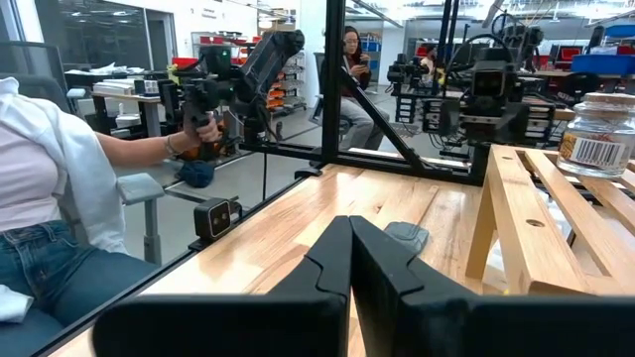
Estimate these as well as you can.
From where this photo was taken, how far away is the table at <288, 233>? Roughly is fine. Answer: 0.49 m
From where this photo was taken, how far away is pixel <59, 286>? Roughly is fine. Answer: 0.71 m
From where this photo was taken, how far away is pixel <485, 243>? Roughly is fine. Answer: 0.36 m
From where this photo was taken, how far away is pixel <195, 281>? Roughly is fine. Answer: 0.38 m
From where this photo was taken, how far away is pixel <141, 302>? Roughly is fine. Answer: 0.04 m
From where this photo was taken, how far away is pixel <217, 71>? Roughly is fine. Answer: 0.76 m
